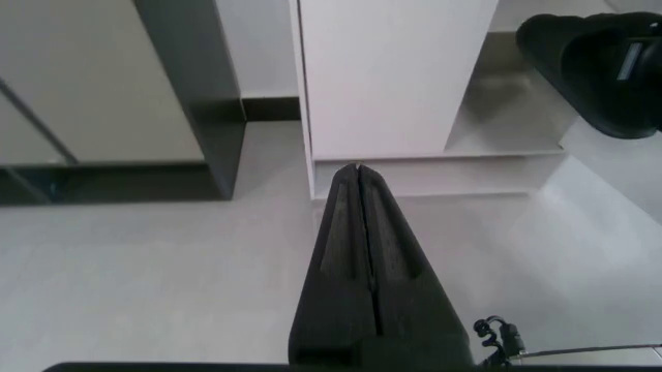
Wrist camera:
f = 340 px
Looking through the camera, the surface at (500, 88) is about 31.1 inches away.
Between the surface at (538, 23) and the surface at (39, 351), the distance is 40.5 inches.
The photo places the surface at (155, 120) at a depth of 24.1 inches.
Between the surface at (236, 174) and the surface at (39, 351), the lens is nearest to the surface at (39, 351).
